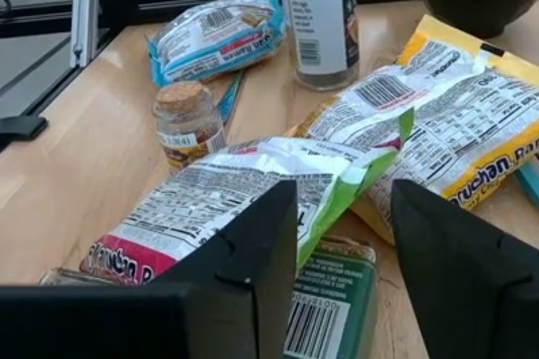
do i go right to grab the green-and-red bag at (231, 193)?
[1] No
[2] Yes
1
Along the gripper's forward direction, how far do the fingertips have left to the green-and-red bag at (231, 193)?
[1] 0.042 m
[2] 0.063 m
2
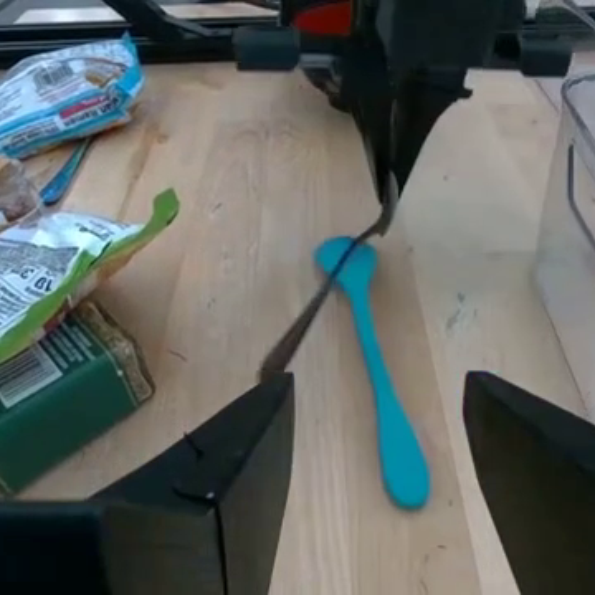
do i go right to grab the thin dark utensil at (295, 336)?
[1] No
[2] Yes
1
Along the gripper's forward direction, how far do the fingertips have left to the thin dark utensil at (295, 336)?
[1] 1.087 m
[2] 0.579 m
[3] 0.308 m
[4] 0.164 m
4
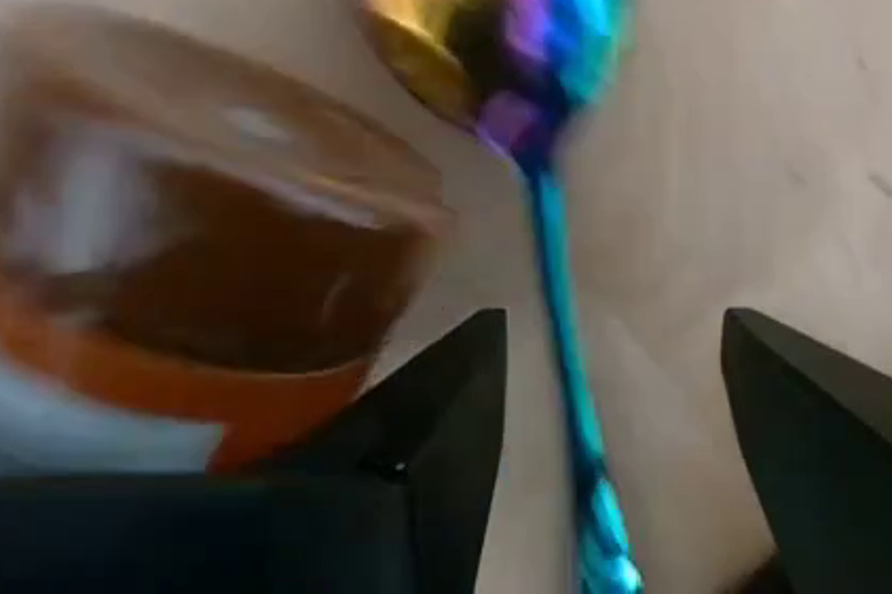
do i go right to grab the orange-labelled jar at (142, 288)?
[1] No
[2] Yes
1
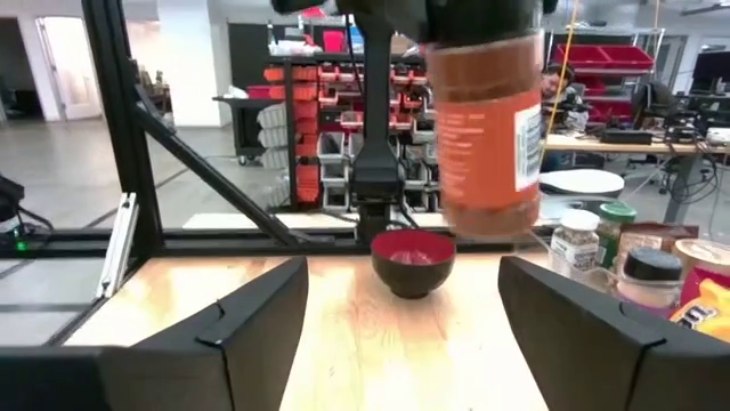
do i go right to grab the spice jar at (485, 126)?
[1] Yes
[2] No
1
